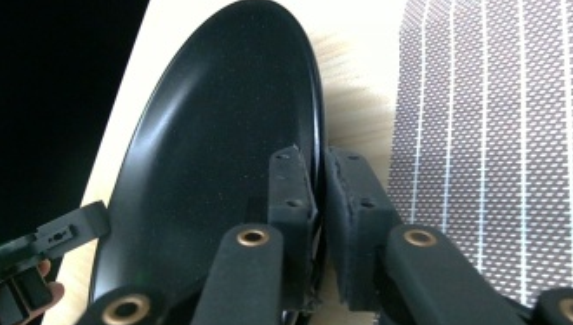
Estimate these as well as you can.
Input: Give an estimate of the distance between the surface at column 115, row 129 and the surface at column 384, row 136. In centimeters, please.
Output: 39.4
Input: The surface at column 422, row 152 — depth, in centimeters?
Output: 15.5
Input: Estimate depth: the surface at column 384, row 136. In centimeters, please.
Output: 17.1
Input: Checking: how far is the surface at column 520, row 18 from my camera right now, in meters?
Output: 0.141
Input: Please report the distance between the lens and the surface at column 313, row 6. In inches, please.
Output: 9.5
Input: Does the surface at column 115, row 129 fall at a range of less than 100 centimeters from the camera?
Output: Yes
